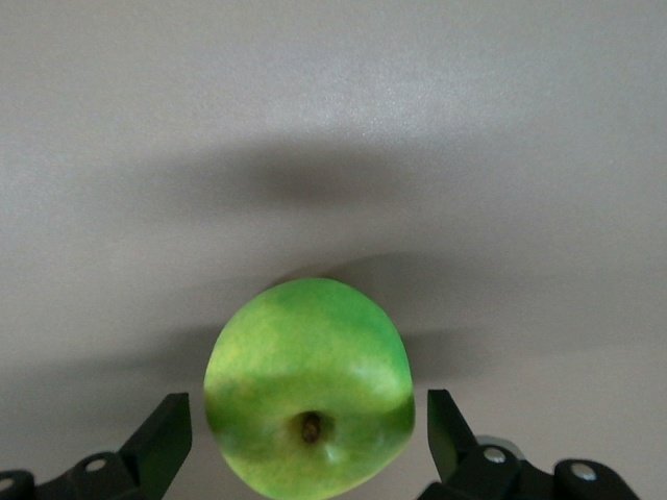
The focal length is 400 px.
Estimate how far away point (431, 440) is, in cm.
14.2
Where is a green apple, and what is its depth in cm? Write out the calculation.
Location: (309, 395)
Opposite edges: (213, 431), (404, 347)
Span in pixels = √((404 - 213)² + (431 - 347)²) = 209 px
True span ≈ 7.3 cm
Distance from the camera = focal length · true span / span in pixels = 400 · 7.3 / 209 = 14.0 cm
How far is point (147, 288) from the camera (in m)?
0.192
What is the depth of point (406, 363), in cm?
14.4
